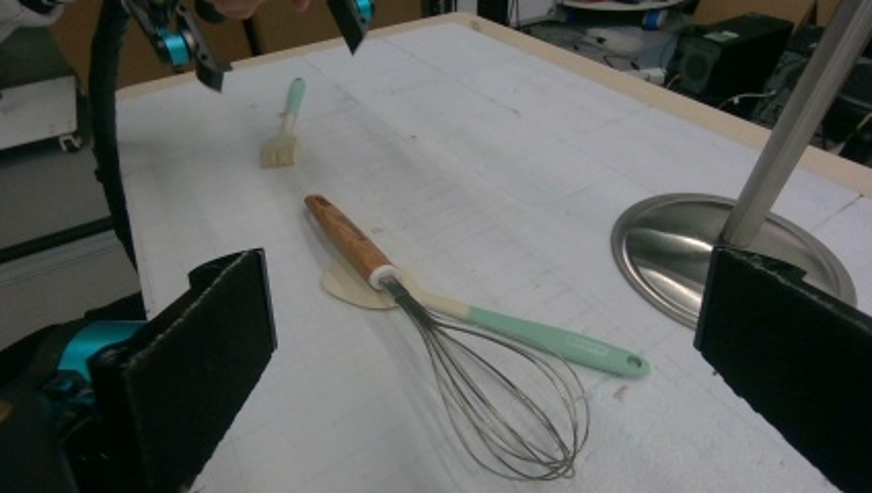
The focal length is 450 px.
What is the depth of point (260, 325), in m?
0.09
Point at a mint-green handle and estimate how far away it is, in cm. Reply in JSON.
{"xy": [578, 350], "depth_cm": 25.1}
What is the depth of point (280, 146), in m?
0.43
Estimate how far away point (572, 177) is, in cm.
38.7
